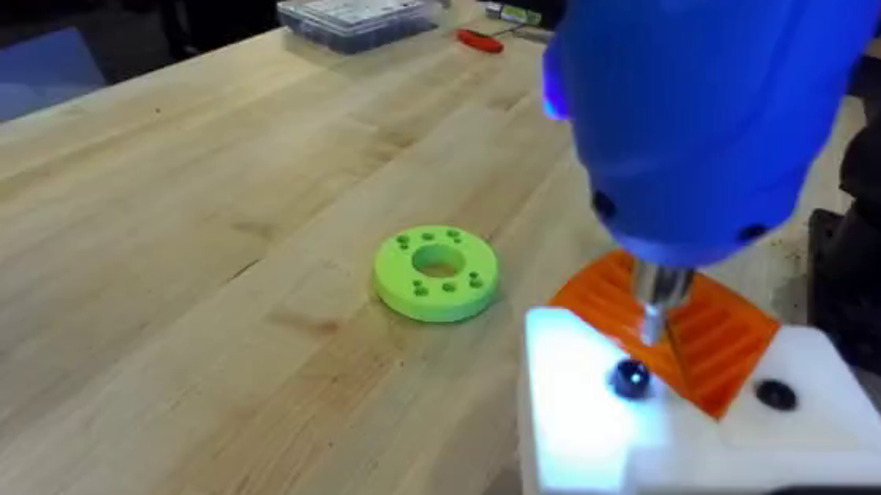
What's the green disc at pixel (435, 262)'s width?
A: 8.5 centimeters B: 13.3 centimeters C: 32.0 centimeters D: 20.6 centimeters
A

